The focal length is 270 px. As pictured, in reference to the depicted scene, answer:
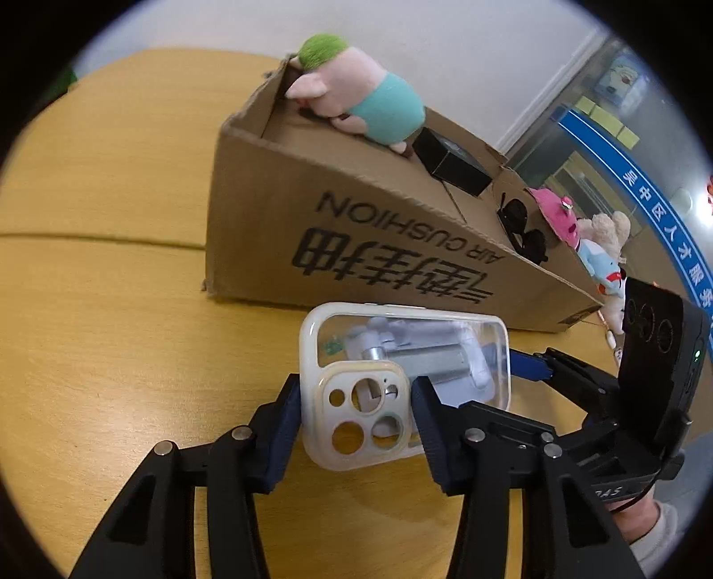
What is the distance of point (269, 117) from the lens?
9.87 inches

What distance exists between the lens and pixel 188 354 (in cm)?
11.1

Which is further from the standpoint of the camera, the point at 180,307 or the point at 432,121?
the point at 432,121

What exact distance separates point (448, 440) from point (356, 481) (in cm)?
6.9

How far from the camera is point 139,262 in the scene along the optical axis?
0.381ft

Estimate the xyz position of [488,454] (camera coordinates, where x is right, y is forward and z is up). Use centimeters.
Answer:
(3.6, 6.2, -4.1)

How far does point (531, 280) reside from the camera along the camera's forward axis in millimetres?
151

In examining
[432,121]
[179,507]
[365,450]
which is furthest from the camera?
[432,121]

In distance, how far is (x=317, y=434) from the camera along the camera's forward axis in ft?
0.317

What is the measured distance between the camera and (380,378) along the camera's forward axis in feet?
0.351

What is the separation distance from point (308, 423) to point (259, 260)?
0.228 feet

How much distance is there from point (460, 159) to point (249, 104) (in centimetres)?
34.2

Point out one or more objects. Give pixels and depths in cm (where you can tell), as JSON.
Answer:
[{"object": "cardboard box", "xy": [357, 232], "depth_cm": 10.2}, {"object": "wooden table", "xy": [112, 312]}, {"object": "clear phone case", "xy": [403, 379]}, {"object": "white-grey phone stand", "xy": [428, 361], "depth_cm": 12.8}]

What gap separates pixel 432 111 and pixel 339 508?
505 millimetres

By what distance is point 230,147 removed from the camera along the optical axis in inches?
2.51

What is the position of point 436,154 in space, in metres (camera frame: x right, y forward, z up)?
(0.114, 0.344, 0.221)

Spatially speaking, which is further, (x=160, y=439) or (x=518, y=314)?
(x=518, y=314)

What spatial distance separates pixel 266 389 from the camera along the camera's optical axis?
121 millimetres
